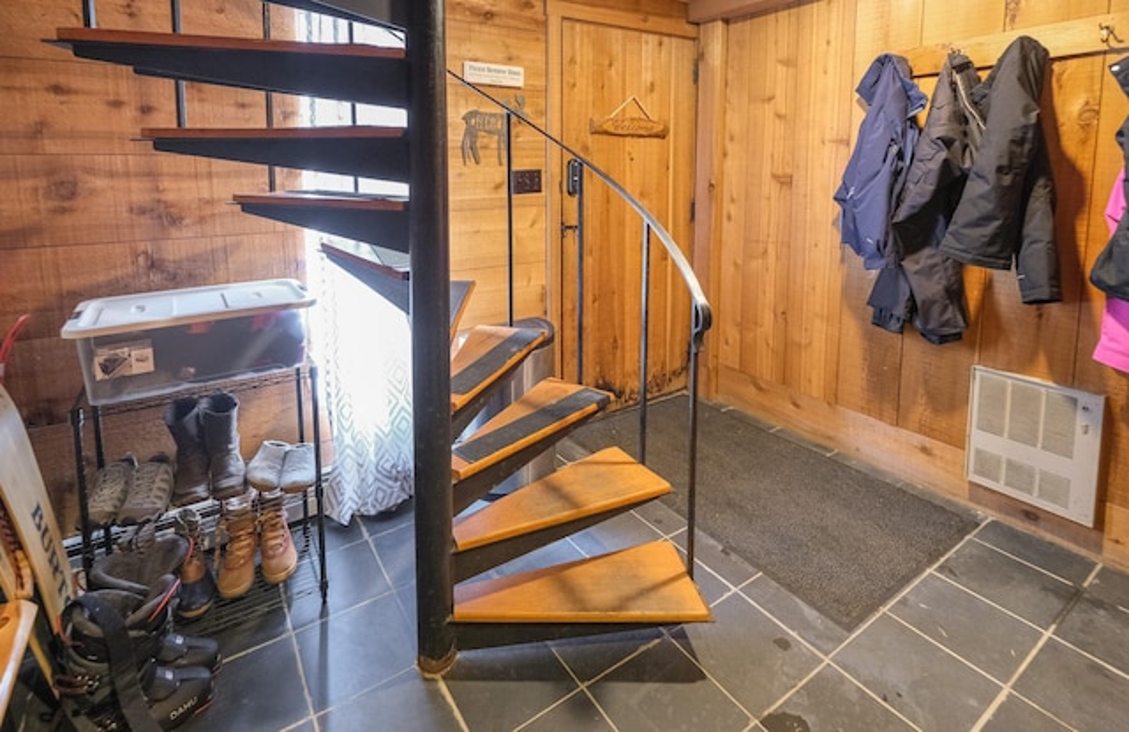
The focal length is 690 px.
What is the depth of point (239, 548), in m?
2.141
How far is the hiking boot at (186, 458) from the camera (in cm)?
207.6
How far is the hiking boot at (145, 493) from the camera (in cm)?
191.3
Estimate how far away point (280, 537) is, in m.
2.207
